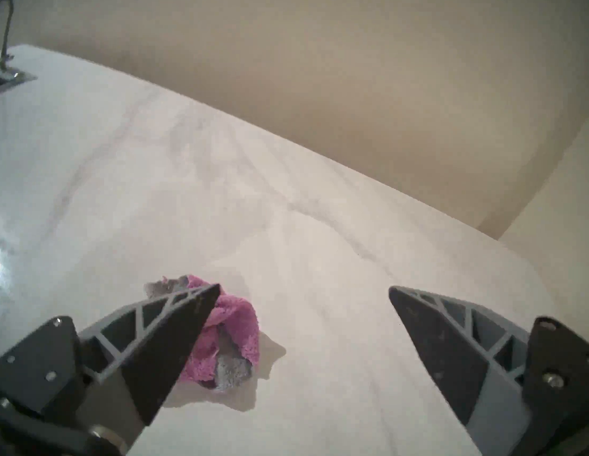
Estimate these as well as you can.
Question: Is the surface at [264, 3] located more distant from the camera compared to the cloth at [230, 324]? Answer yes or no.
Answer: yes

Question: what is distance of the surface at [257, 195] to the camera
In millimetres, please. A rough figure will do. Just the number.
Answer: 480

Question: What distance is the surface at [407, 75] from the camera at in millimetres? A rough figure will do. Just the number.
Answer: 711

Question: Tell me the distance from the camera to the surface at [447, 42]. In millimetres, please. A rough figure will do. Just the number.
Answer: 631

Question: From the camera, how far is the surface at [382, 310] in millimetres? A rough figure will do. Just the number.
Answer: 359

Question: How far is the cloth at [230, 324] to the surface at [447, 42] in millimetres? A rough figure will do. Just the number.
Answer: 897

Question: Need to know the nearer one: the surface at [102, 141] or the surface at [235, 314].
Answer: surface at [235, 314]

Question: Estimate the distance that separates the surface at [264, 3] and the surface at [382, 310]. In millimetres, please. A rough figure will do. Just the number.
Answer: 902

